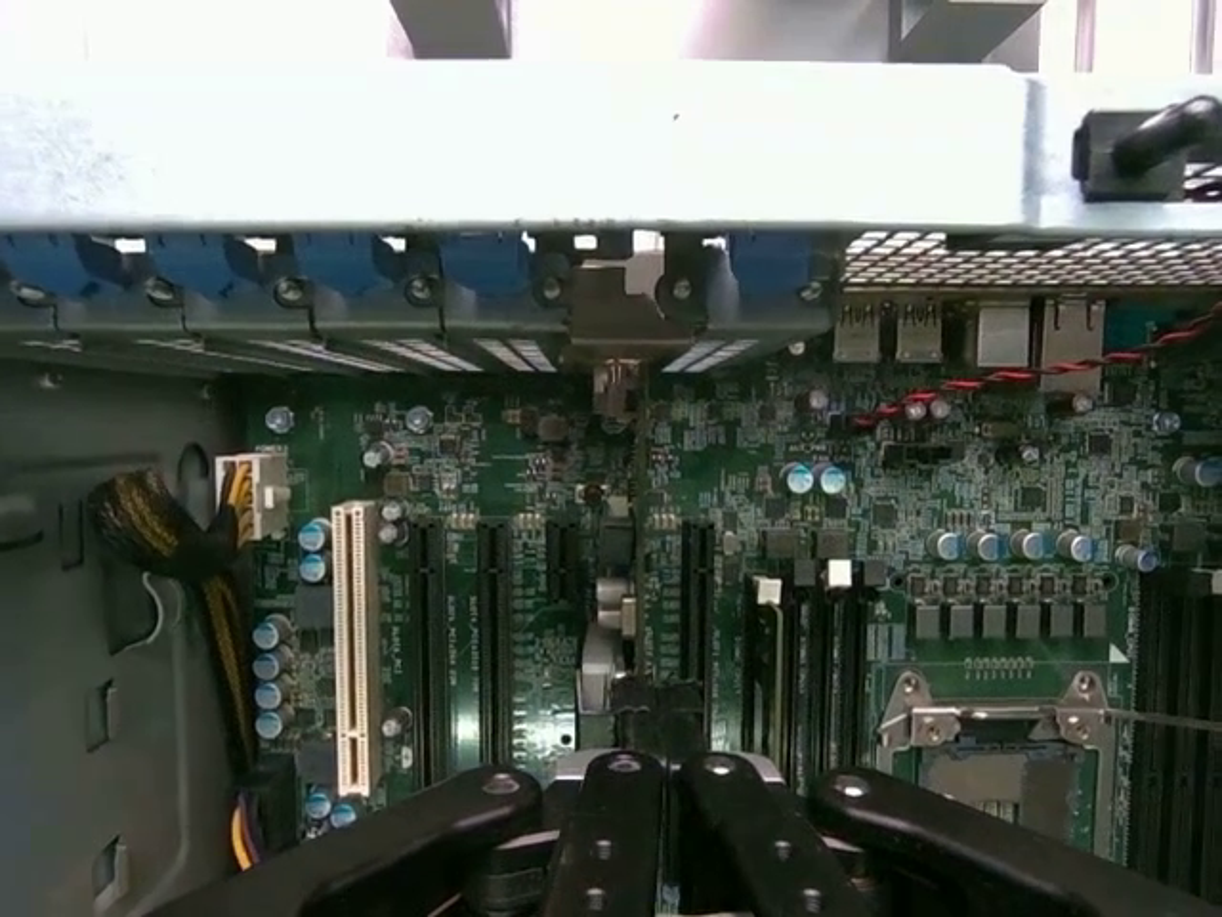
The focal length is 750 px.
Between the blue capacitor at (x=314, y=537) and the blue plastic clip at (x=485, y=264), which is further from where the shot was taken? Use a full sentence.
Out of the blue plastic clip at (x=485, y=264) and the blue capacitor at (x=314, y=537), the one further from the camera is the blue capacitor.
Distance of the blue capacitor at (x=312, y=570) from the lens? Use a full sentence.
Looking through the camera, the blue capacitor at (x=312, y=570) is about 22.1 cm away.
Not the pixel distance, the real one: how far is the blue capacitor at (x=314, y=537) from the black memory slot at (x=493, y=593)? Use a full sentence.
The distance separating the blue capacitor at (x=314, y=537) and the black memory slot at (x=493, y=593) is roughly 5.5 cm.
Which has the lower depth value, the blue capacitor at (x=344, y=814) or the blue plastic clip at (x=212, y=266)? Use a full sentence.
Of the blue capacitor at (x=344, y=814) and the blue plastic clip at (x=212, y=266), the shallower in depth is the blue plastic clip.
